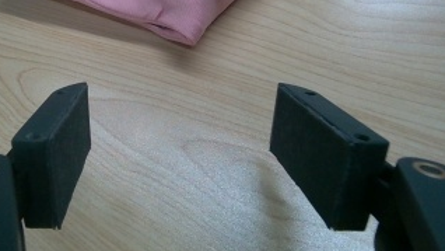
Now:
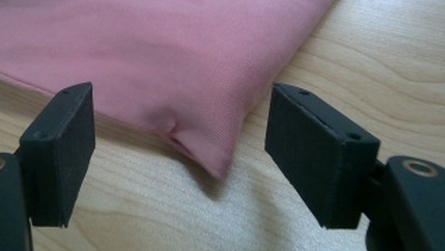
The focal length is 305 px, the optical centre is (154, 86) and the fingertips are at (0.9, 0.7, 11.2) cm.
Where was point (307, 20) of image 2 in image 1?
out of view
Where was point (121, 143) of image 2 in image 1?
[119, 38]
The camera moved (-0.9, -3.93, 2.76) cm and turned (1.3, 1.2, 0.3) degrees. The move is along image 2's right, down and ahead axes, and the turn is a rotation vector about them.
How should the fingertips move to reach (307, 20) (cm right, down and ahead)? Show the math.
In image 1: out of view, so can't triangulate
Depth ≈ 14.9 cm
Right of the camera = (x - centre x) · depth / focal length = (307 - 154) · 14.9 / 305 = 7.5 cm
Down from the camera = (y - centre y) · depth / focal length = (20 - 86) · 14.9 / 305 = -3.2 cm
Offset = (right, down, depth) - fingertips = (7.5, -3.2, 14.9) - (0.9, 0.7, 11.2) = (6.6, -3.9, 3.7) cm
Between the fingers? no
